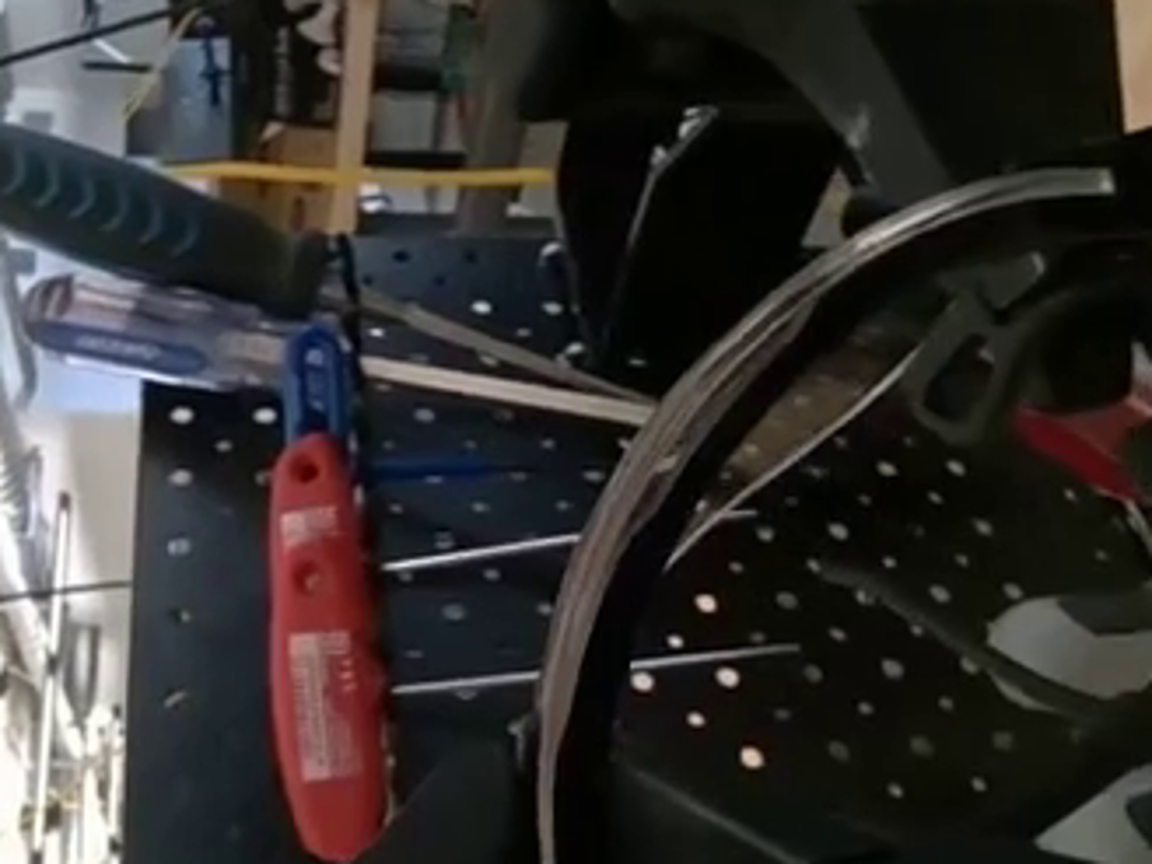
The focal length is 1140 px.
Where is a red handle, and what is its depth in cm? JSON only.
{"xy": [327, 673], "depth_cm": 26.8}
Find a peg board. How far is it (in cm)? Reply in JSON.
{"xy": [856, 722], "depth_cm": 30.0}
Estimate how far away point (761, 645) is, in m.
0.31
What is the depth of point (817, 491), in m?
0.35
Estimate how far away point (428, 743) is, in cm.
27.5
